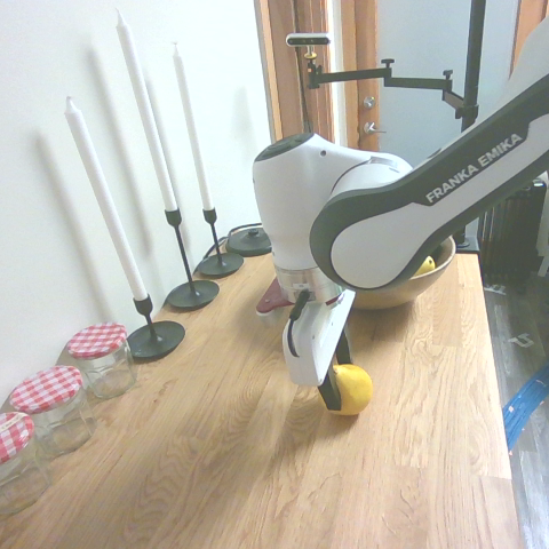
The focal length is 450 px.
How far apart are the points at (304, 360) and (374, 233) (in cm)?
18.4
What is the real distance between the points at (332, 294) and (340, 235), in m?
0.150
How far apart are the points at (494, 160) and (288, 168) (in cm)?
19.3
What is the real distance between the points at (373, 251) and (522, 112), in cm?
14.9
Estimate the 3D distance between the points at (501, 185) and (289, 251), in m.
0.226
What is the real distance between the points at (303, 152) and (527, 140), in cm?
20.3
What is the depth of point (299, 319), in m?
0.486
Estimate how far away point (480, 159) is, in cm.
34.3
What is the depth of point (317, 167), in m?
0.451
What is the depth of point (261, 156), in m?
0.461
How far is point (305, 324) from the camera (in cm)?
48.7
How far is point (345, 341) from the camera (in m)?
0.625
